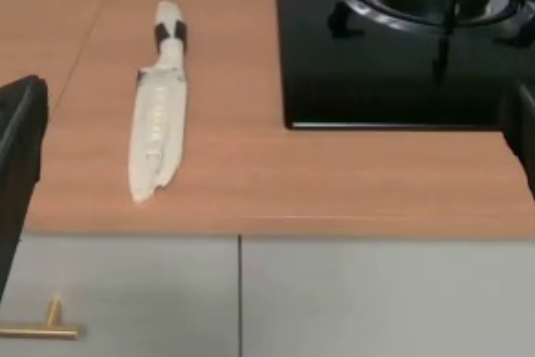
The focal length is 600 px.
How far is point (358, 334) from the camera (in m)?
0.514
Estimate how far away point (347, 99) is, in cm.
49.7
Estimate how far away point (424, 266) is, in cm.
46.0
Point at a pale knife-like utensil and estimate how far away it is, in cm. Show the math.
Pixel: (160, 96)
Endpoints: (137, 99), (186, 105)
Span in the image = sqrt((186 - 137)^2 + (105 - 99)^2) = 49 px
True span: about 4.1 cm
Depth = focal length * true span / span in the image = 600 * 4.1 / 49 = 50.2 cm
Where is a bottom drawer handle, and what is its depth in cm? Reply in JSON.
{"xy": [35, 330], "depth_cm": 53.3}
